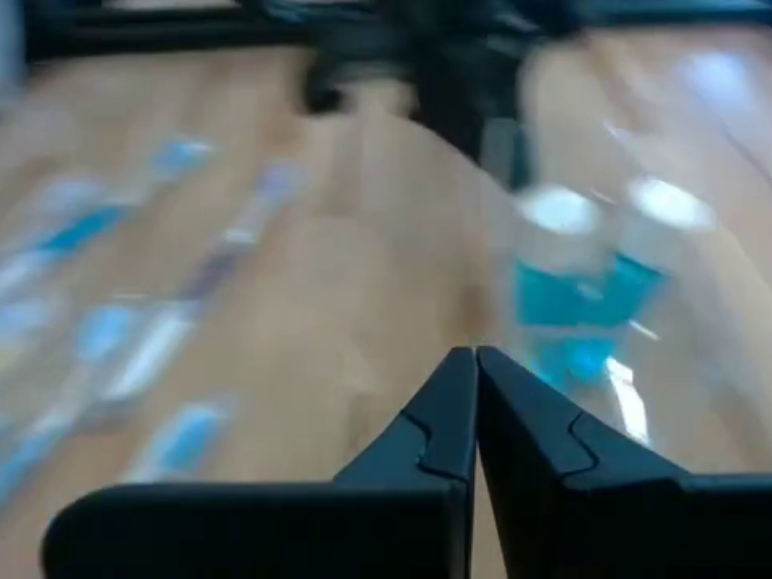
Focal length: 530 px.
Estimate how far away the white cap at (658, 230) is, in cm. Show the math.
True size ~ 3.0 cm
Edges: (642, 264), (680, 188)
Size in the image = sqrt((680 - 642)**2 + (264 - 188)**2) = 85 px
Depth = focal length * true size / size in the image = 530 * 3.0 / 85 = 18.7 cm
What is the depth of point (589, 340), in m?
0.22
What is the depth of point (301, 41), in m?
0.52
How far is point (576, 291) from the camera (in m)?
0.19
